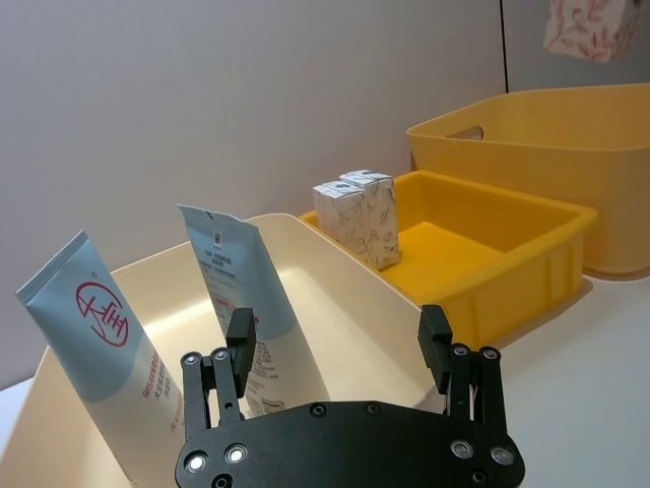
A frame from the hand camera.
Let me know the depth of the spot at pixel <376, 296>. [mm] 296
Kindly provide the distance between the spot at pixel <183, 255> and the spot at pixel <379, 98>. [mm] 304
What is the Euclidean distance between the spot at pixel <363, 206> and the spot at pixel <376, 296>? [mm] 128
